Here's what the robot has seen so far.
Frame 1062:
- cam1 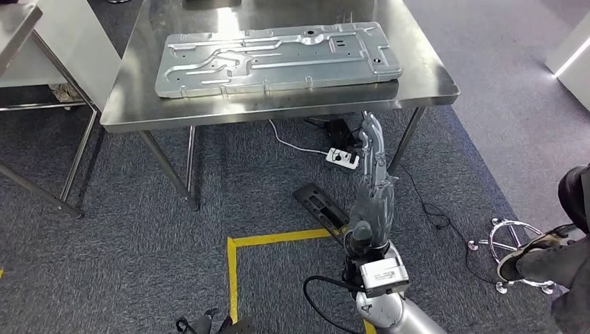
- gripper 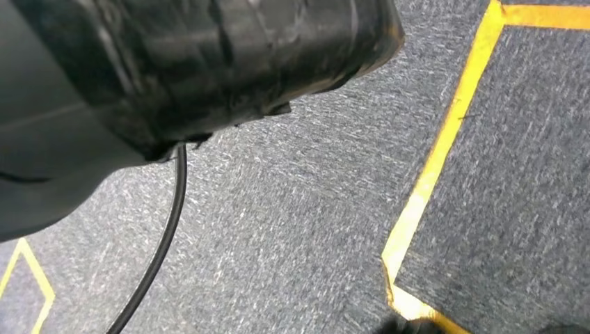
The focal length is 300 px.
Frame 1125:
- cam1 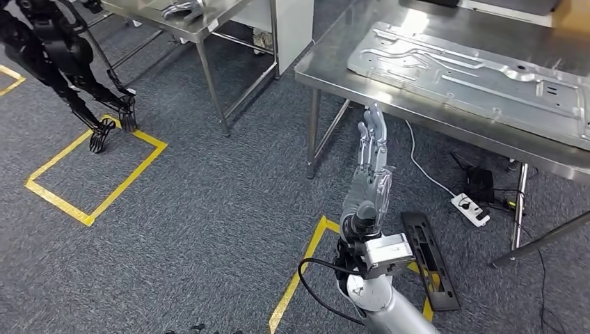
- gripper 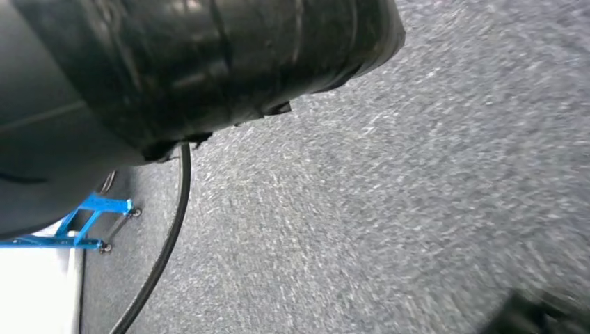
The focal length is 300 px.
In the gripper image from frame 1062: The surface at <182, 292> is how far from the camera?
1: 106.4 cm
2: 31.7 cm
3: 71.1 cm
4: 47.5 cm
4
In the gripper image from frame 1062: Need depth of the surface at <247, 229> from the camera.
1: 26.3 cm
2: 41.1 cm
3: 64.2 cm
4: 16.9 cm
2
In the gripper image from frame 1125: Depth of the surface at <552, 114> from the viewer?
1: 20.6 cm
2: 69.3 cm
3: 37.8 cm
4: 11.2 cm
1
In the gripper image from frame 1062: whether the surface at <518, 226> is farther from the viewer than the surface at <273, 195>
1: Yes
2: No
2
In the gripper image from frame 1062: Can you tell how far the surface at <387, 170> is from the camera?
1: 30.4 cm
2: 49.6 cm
1
